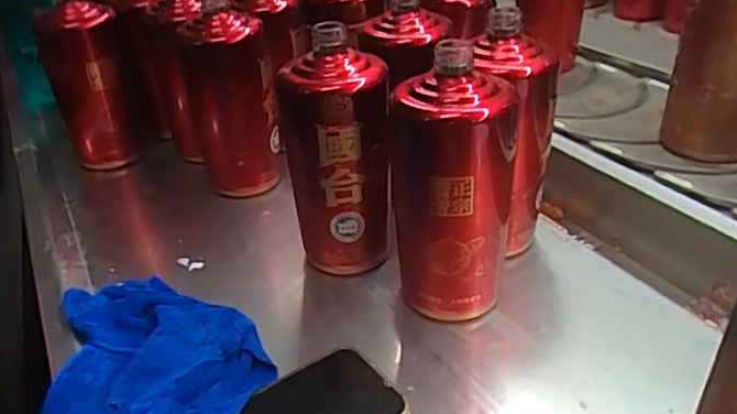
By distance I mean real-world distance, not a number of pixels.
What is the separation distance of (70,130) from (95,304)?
0.31 m

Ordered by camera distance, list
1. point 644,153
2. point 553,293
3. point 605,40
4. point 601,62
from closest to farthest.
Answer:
1. point 553,293
2. point 644,153
3. point 601,62
4. point 605,40

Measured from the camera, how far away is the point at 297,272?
0.52 m

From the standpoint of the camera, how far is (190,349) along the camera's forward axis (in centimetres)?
42.9

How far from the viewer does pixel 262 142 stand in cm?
61.7

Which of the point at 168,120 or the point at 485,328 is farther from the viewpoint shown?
the point at 168,120

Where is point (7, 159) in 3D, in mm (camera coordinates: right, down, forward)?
(-1014, -134, 1722)

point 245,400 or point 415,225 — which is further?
point 415,225

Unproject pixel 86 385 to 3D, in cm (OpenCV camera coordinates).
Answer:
(-18.9, 12.0, 41.1)

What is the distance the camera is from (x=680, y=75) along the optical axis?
0.54 metres

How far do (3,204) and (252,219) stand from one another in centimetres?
149.9

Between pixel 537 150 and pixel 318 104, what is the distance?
0.549 ft

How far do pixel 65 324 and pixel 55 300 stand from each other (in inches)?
1.39

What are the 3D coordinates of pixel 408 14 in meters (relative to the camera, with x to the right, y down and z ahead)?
(0.033, -0.159, 0.510)

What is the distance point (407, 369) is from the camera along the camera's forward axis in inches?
16.69

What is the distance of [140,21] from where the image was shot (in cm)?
64.0

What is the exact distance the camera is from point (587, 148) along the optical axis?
57.8cm

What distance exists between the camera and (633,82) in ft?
2.31

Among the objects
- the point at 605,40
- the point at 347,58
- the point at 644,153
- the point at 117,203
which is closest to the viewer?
the point at 347,58

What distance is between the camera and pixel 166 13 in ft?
2.11

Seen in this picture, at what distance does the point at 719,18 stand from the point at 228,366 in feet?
1.51

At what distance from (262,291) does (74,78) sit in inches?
13.45

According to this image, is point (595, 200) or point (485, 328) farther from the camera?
point (595, 200)
